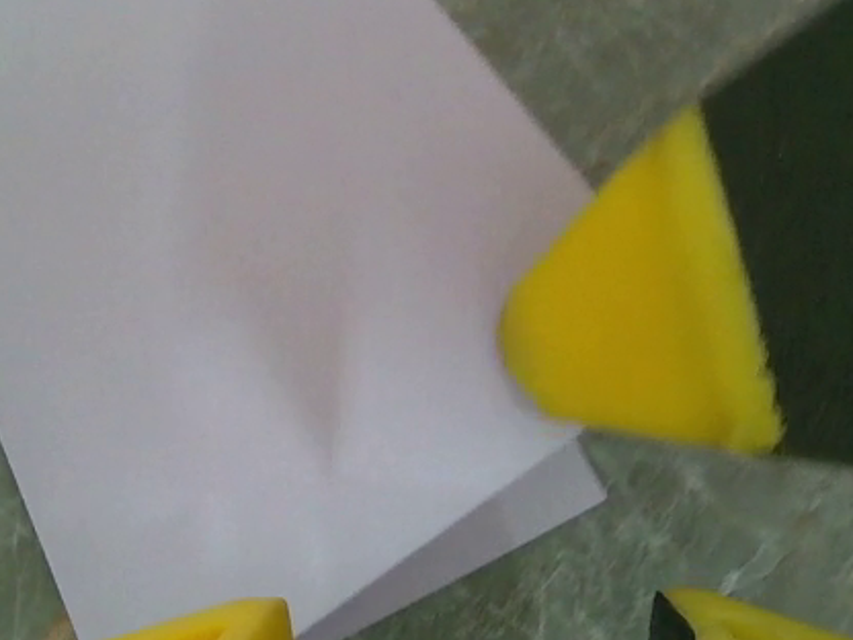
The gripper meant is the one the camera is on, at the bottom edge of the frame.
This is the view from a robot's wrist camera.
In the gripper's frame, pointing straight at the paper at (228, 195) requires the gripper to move up.
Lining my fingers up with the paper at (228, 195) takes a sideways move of 4.9 cm left.
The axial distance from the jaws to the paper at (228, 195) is 8.8 cm.
